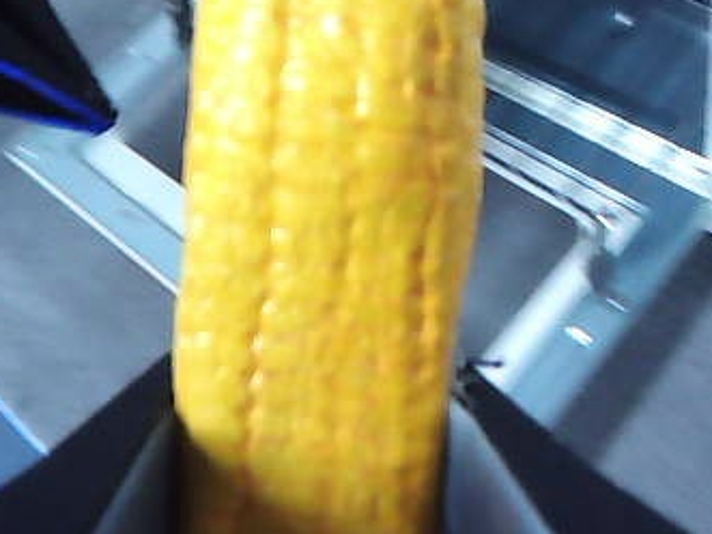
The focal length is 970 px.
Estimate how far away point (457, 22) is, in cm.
10.2
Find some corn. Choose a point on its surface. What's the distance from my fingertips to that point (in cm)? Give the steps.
Where the fingertips would meet: at (312, 378), depth ≈ 13.4 cm
Corn: at (336, 87), depth ≈ 10.0 cm
Ahead = object depth − fingertip depth = 10.0 − 13.4 = -3.4 cm
Right of the fingertips ≈ 0.2 cm
Down from the fingertips ≈ -3.7 cm
Total distance = √(ahead² + right² + down²) = √((-3.4)² + 0.2² + (-3.7)²) = 5.0 cm
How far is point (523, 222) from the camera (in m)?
0.457
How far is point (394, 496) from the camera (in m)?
0.106
